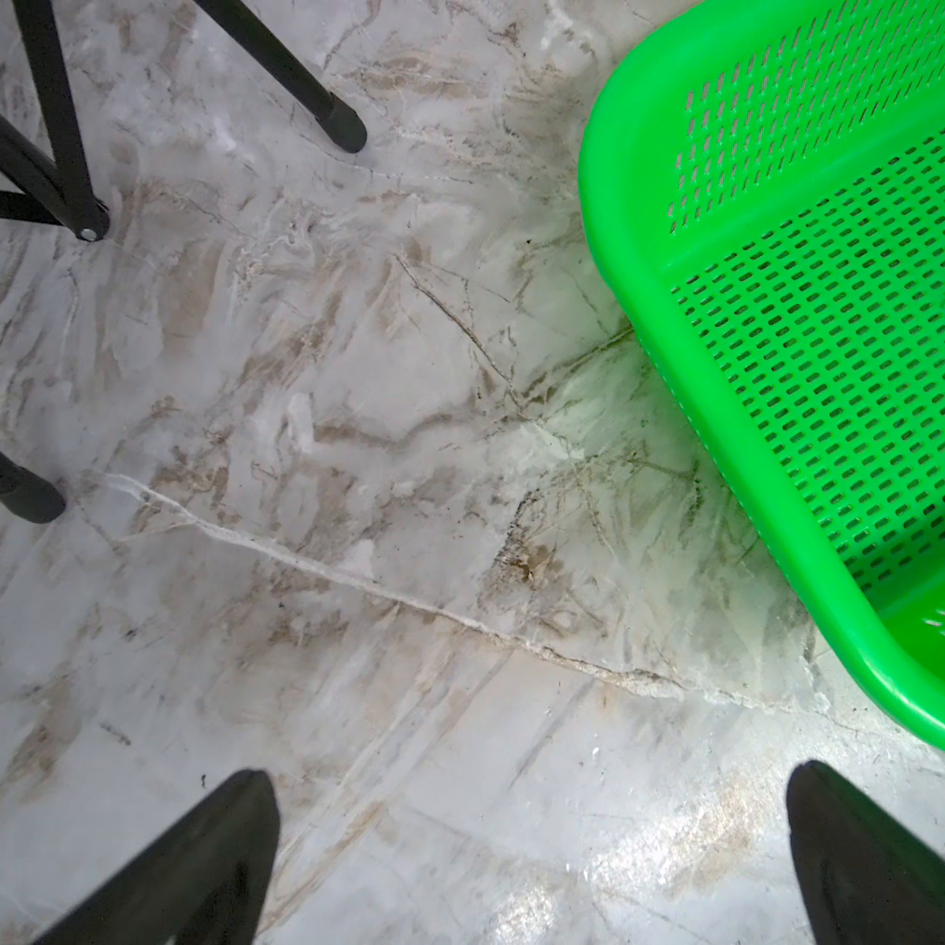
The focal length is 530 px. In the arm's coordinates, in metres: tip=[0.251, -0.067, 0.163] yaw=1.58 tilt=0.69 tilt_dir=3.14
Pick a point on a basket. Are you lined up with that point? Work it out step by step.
Basket: at (607, 204)
Spot straight below the gripper: (529, 681)
Error right in the picture ~ 0.026 m
Error up in the picture ~ 0.149 m
Picture right, in the arm's axes = (cos(yaw), sin(yaw)) = (cos(1.58), sin(1.58)) = (-0.009, 1.000)
Picture up, in the arm's axes = (-sin(yaw), cos(yaw)) = (-1.000, -0.009)
Move = error right * picture right + error up * picture up = 0.026 * (-0.009, 1.000) + 0.149 * (-1.000, -0.009) = (-0.149, 0.025) m
Target = tip + move = (0.251, -0.067) + (-0.149, 0.025) = (0.102, -0.042) m
Distance to move = sqrt((-0.149)**2 + 0.025**2) = 0.151 m
Lined up (within 0.02 m)? 0.151 >= 0.02, so no
